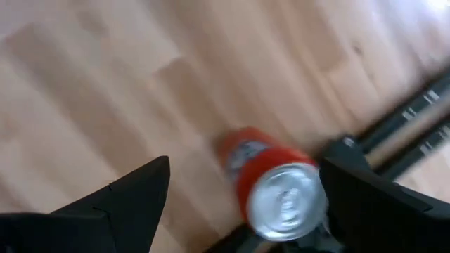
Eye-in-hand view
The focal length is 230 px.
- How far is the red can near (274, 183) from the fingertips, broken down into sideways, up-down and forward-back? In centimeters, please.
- 1.8 centimetres to the right, 2.8 centimetres down and 2.6 centimetres forward in the gripper frame.
